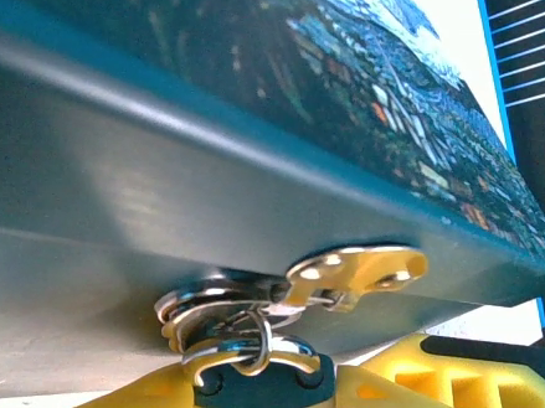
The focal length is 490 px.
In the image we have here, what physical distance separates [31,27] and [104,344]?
2.66 inches

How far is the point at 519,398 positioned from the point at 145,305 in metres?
0.092

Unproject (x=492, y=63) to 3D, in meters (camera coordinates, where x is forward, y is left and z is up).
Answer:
(0.594, -0.267, 0.170)

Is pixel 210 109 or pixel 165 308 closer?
pixel 210 109

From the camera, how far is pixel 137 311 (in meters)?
0.073

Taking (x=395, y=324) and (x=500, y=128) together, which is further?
(x=500, y=128)

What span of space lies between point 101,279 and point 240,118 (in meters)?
0.032

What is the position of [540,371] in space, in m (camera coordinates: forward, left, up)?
(0.116, -0.064, -0.040)

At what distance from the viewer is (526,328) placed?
48.3 centimetres

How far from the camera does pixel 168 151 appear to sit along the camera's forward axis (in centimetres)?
3.8

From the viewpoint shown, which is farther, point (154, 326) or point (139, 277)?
point (154, 326)

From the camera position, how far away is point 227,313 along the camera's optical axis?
0.069 m

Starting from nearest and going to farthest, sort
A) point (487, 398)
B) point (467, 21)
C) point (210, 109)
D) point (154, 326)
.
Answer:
point (210, 109), point (154, 326), point (487, 398), point (467, 21)

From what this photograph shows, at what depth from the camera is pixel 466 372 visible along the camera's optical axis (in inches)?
4.51

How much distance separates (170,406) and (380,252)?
0.130 feet

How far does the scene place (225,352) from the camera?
0.070 m

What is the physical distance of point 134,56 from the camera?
35 mm

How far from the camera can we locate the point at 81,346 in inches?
3.28

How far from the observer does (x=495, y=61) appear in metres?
0.595

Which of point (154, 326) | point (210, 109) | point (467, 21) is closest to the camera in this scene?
point (210, 109)

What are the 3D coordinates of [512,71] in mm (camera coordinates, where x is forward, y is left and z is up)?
(598, -293, 162)

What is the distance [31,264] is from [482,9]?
66.2 centimetres

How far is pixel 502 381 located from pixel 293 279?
0.080 metres
